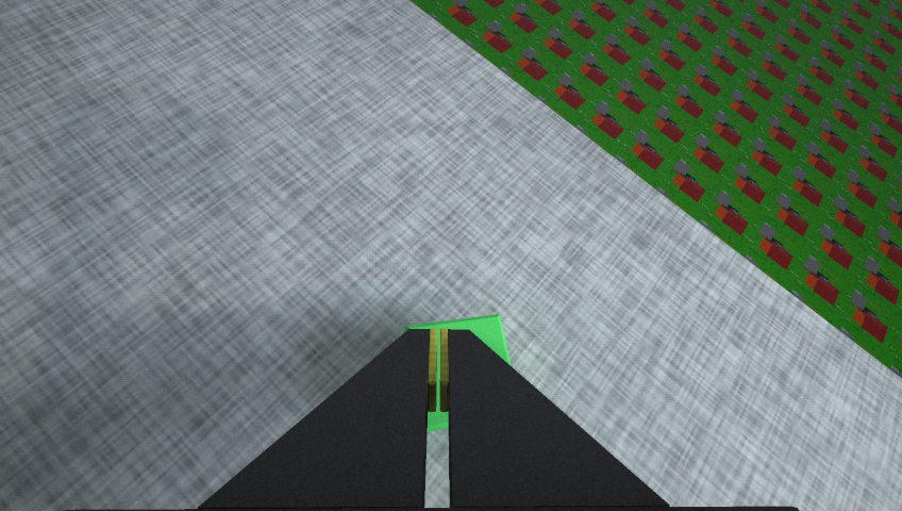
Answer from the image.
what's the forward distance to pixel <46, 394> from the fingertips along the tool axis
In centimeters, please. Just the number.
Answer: 0.8
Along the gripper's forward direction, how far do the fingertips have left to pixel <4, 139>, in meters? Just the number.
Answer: 0.071
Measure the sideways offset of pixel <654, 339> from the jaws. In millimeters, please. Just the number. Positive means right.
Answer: +80
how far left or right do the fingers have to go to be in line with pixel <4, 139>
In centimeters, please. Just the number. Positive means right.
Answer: -15.1
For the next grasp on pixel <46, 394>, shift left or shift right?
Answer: left
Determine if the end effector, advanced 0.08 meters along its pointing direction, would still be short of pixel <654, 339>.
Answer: Nope
